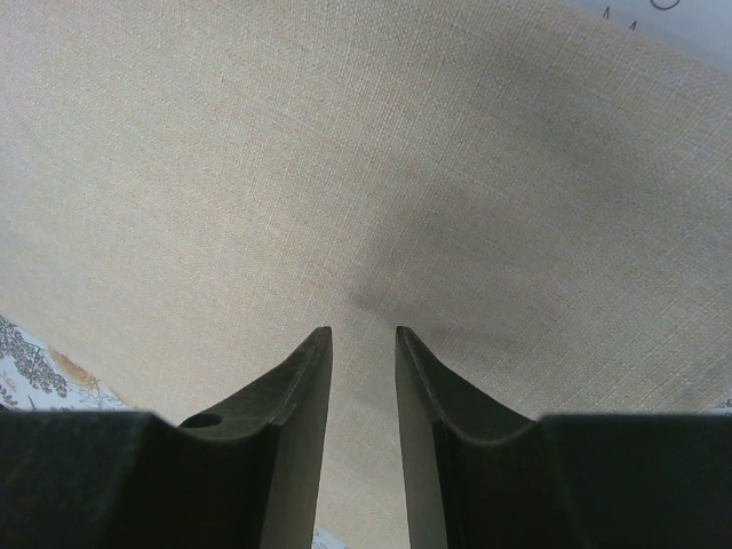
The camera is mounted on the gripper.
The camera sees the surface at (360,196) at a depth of 15.0 cm.
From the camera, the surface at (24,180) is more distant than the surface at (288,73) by 7.0 cm.
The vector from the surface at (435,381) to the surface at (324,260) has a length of 8.3 cm.
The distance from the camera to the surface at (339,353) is 18.4 cm.
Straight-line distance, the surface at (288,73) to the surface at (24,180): 15.5 cm.
